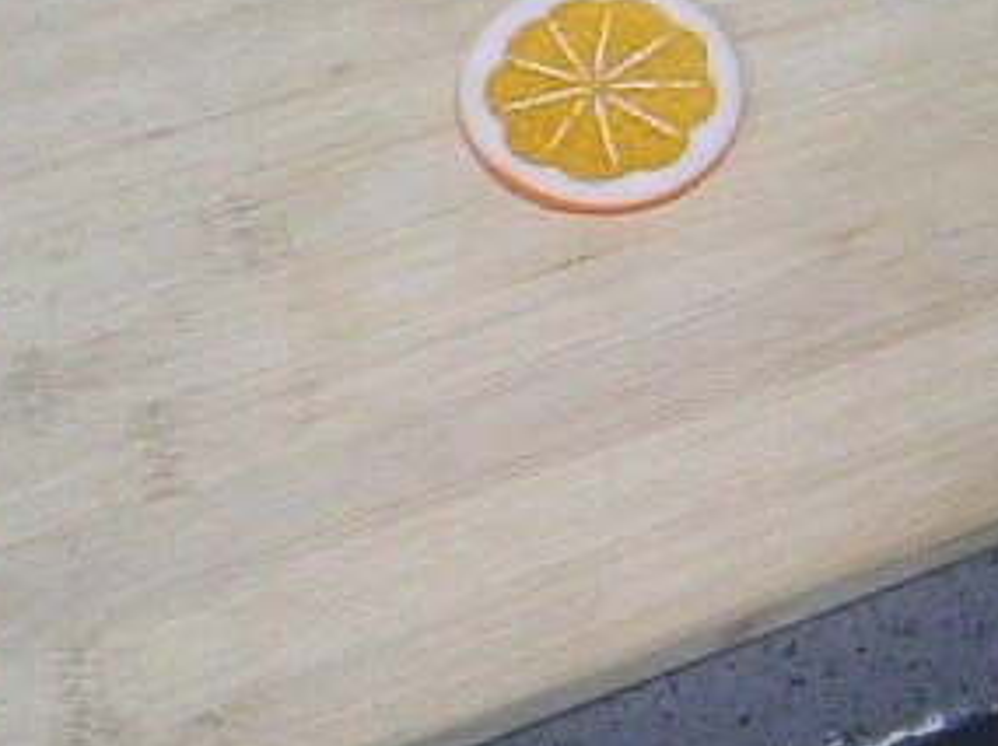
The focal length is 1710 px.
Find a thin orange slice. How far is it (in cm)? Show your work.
Location: (604, 96)
Edge pixels: (460, 94), (740, 94)
Apparent size = 740 - 460 = 280 px
Real size ~ 5.6 cm
Depth = focal length * real size / apparent size = 1710 * 5.6 / 280 = 34.2 cm
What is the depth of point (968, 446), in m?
0.30
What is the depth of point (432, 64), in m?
0.35
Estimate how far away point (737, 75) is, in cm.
34.9
